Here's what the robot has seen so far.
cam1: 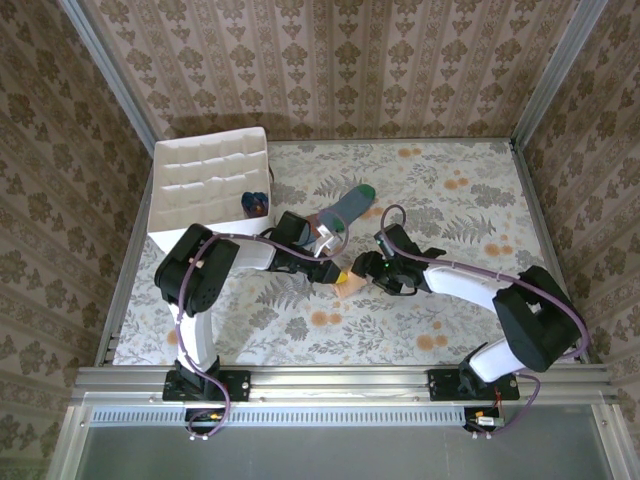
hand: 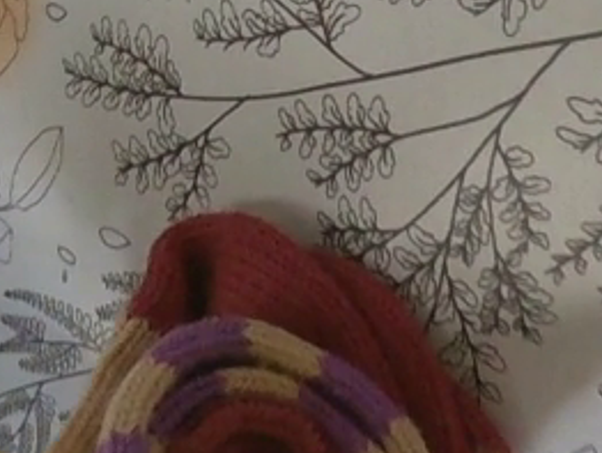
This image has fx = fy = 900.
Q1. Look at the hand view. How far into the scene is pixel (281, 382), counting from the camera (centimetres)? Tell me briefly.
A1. Depth: 10.3 cm.

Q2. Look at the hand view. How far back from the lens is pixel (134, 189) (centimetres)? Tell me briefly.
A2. Roughly 14.9 cm from the viewpoint.

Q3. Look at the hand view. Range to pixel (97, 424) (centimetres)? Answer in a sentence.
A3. Its depth is about 10.6 cm.

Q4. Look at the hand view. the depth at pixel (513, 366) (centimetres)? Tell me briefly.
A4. Somewhere near 11.3 cm.

